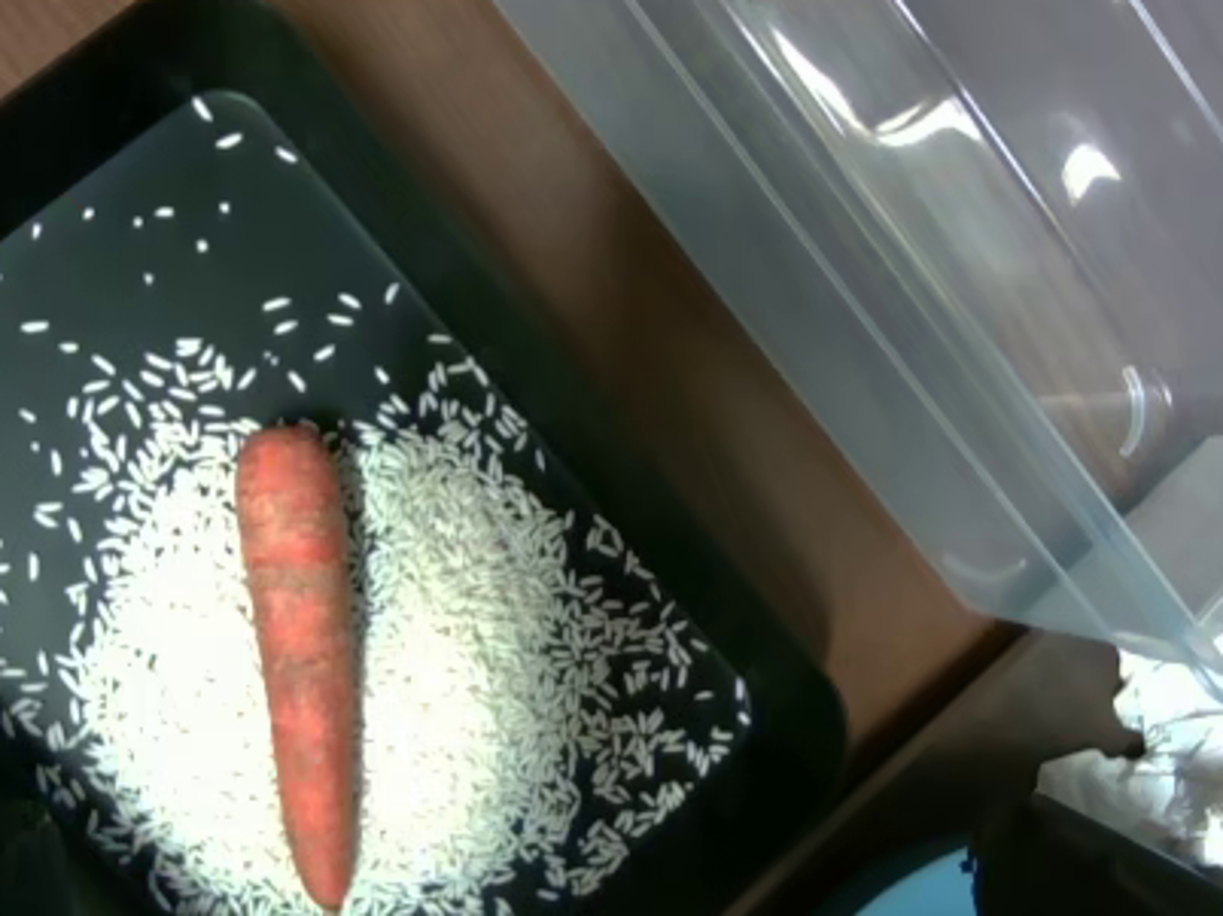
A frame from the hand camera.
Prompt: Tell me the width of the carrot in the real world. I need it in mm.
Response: It's about 24mm across.

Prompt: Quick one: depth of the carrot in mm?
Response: Close to 253mm.

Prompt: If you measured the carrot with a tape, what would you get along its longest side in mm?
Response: It's about 131mm long.

